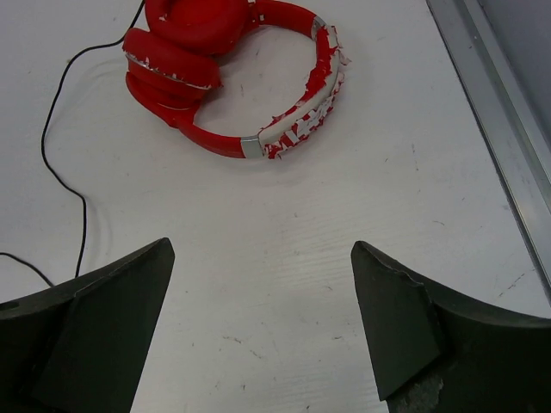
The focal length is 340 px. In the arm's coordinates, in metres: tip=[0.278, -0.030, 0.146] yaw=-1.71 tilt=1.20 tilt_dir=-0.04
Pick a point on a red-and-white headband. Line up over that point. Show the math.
Red-and-white headband: at (301, 120)
Where the gripper would land: (306, 279)
Gap right in the image ≈ 0.005 m
Gap up in the image ≈ 0.119 m
Image right, in the arm's axes = (cos(yaw), sin(yaw)) = (cos(-1.71), sin(-1.71)) = (-0.139, -0.990)
Image up, in the arm's axes = (-sin(yaw), cos(yaw)) = (0.990, -0.139)
Move = gap right * image right + gap up * image up = 0.005 * (-0.139, -0.990) + 0.119 * (0.990, -0.139) = (0.117, -0.021) m
Goal = tip + move = (0.278, -0.030) + (0.117, -0.021) = (0.395, -0.051) m
Distance to move = sqrt(0.117^2 + (-0.021)^2) = 0.119 m
Lined up already (within 0.02 m)? 0.119 >= 0.02, so no
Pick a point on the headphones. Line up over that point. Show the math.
Headphones: at (194, 52)
Where the gripper would land: (306, 279)
Gap right in the image ≈ -0.088 m
Gap up in the image ≈ 0.193 m
Image right, in the arm's axes = (cos(yaw), sin(yaw)) = (cos(-1.71), sin(-1.71)) = (-0.139, -0.990)
Image up, in the arm's axes = (-sin(yaw), cos(yaw)) = (0.990, -0.139)
Move = gap right * image right + gap up * image up = -0.088 * (-0.139, -0.990) + 0.193 * (0.990, -0.139) = (0.203, 0.060) m
Goal = tip + move = (0.278, -0.030) + (0.203, 0.060) = (0.481, 0.030) m
Distance to move = sqrt(0.203^2 + 0.060^2) = 0.212 m
Lined up already (within 0.02 m)? 0.212 >= 0.02, so no
